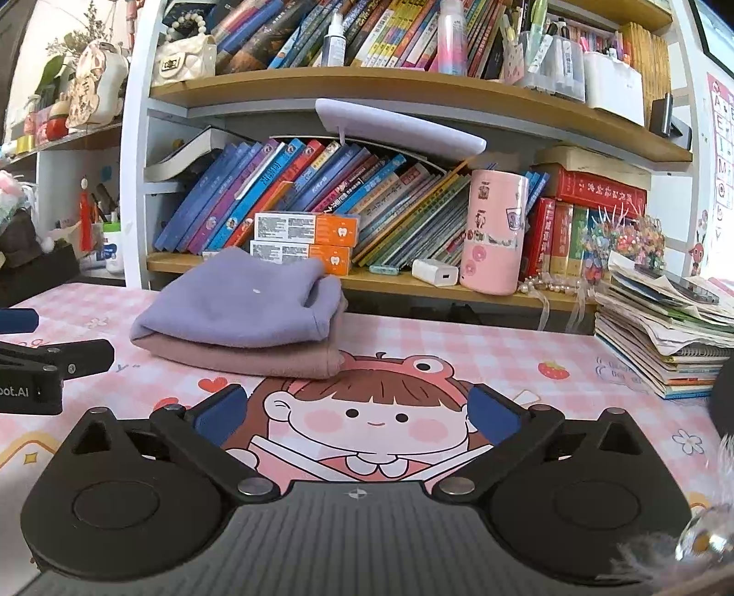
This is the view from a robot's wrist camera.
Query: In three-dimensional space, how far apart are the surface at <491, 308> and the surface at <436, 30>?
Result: about 44.0 centimetres
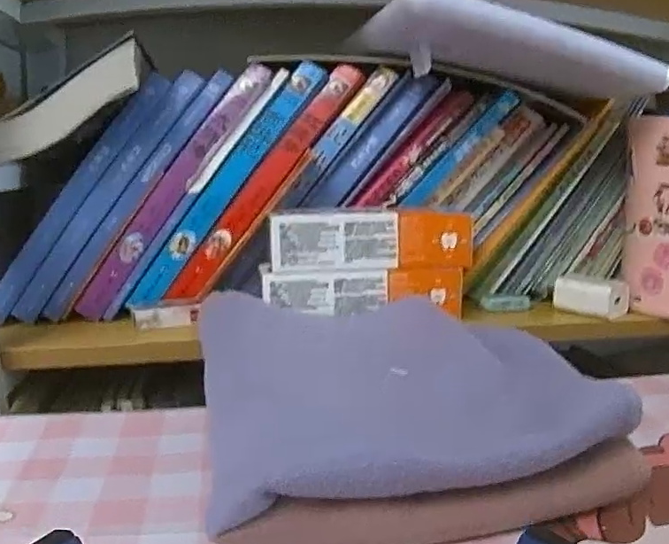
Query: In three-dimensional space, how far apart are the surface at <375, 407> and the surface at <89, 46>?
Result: about 52.6 centimetres
